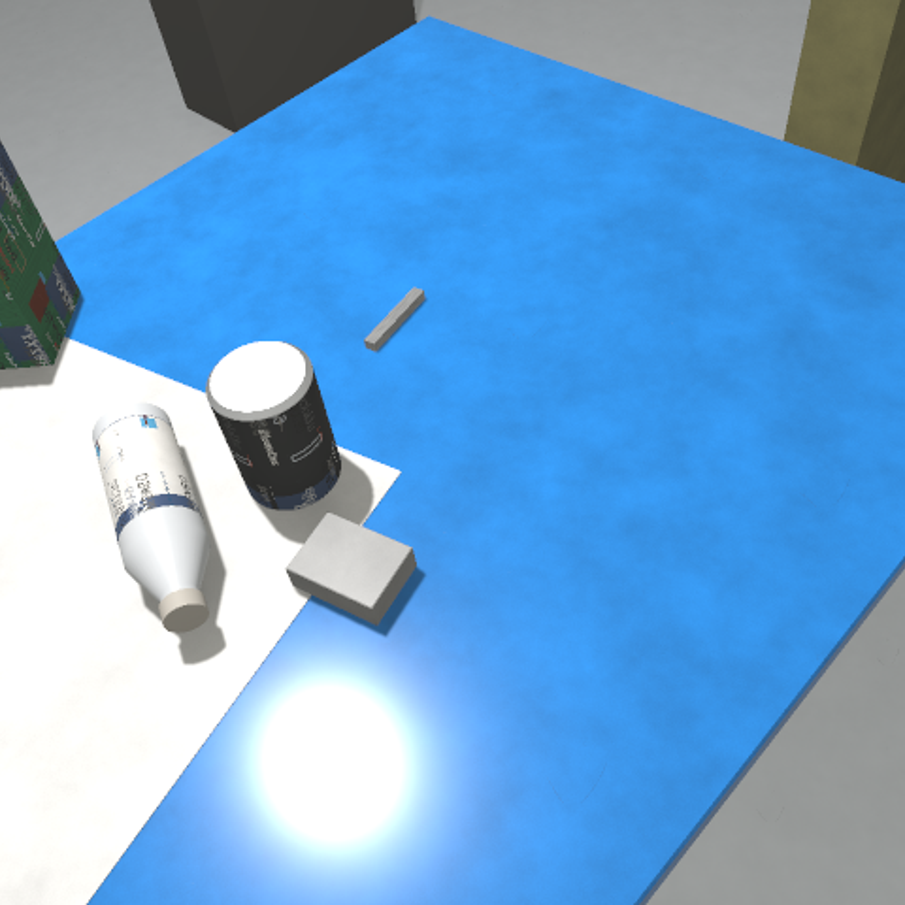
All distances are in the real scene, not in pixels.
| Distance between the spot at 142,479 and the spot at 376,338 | 237 mm |
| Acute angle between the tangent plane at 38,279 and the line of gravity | 0° |
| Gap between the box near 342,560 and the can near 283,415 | 27 mm |
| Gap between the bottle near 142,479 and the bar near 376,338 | 173 mm |
